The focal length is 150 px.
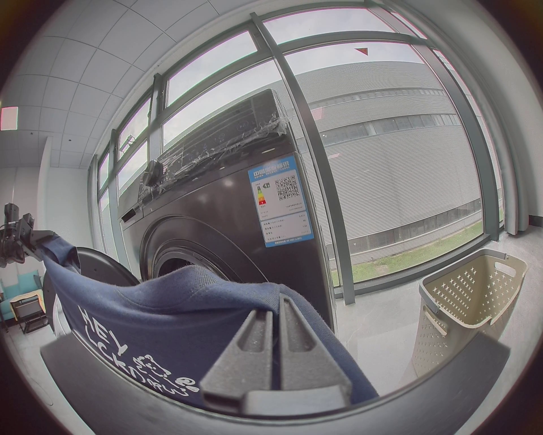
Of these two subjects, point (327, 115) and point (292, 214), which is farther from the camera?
point (327, 115)

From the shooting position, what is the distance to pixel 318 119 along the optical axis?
843 millimetres

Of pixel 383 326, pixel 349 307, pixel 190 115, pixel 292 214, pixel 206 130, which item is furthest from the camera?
pixel 190 115

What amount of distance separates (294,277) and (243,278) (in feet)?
0.285

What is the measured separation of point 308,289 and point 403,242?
40.36 inches

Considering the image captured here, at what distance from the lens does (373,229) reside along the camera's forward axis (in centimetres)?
83.4

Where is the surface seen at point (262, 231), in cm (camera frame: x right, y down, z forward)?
(-1.5, 2.0, 20.3)

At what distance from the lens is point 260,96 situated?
0.623ft

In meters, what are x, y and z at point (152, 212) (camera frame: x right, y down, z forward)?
(-0.277, -0.009, 0.280)

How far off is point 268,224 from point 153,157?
1.731 meters

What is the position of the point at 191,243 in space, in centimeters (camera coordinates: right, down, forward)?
(-15.7, 5.0, 25.8)

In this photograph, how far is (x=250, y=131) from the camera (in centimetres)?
18.7

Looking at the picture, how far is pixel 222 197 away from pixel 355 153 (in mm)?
923

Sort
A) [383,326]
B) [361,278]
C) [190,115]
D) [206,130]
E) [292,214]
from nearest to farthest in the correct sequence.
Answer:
1. [292,214]
2. [206,130]
3. [383,326]
4. [361,278]
5. [190,115]

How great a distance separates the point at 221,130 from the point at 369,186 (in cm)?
91.8

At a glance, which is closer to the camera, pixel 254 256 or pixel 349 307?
pixel 254 256

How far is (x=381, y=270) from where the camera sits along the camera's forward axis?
0.840 meters

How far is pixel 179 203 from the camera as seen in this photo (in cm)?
24.7

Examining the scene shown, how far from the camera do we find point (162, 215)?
0.270m

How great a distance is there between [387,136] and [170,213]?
1197 millimetres

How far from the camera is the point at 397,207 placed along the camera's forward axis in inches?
30.47

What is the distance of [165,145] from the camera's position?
125.0 cm
